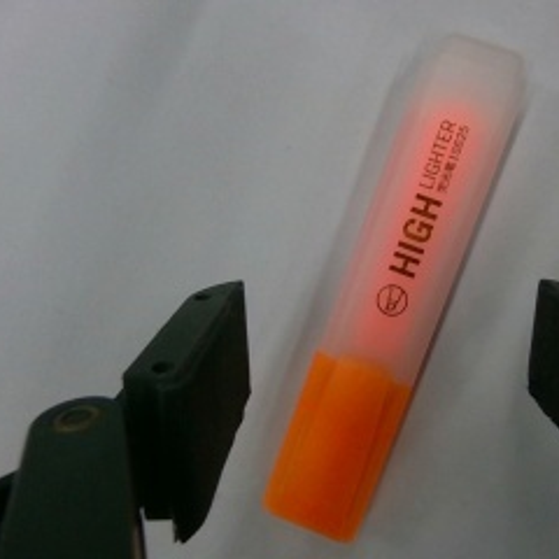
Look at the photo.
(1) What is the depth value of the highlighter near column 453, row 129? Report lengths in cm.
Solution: I'd estimate 11.6 centimetres.
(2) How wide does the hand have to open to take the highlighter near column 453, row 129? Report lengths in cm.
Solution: 2.5 centimetres or so.
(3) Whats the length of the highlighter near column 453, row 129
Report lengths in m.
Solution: Approximately 0.123 metres.
